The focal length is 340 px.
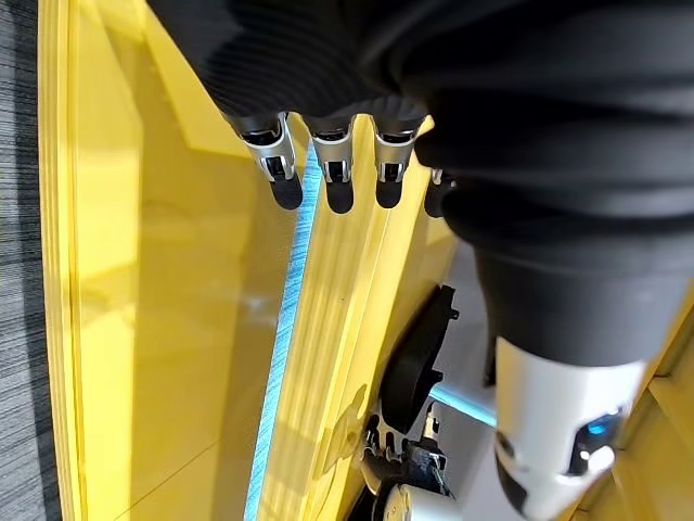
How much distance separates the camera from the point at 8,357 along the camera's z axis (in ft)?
1.328

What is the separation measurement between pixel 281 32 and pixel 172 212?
15.03 inches

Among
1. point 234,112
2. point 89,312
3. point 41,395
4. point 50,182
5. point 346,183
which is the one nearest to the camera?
point 234,112

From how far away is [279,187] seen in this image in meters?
0.163

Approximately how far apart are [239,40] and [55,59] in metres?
0.302

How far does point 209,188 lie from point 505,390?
43.9cm

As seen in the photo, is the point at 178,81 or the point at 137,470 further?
the point at 137,470

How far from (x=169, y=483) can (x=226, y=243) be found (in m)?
0.403

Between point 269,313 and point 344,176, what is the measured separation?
525mm

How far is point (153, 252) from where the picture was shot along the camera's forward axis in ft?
1.276

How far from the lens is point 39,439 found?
1.541 ft

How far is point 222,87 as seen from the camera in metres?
0.085

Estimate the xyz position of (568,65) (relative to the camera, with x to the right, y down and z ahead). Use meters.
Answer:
(0.026, -0.026, 0.042)

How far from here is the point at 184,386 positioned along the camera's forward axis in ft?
1.667

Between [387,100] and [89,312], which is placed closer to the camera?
[387,100]

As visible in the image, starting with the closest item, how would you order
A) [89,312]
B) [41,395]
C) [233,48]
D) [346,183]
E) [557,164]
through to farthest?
[557,164], [233,48], [346,183], [89,312], [41,395]

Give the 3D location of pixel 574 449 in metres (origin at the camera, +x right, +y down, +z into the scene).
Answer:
(0.043, 0.033, 0.066)

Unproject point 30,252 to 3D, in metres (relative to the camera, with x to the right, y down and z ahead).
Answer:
(-0.375, -0.032, 0.392)

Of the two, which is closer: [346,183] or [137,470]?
[346,183]

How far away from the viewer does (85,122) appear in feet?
0.948

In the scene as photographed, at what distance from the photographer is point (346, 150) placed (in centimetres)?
15.3

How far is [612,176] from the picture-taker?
0.147ft

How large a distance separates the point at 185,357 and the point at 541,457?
0.509 meters
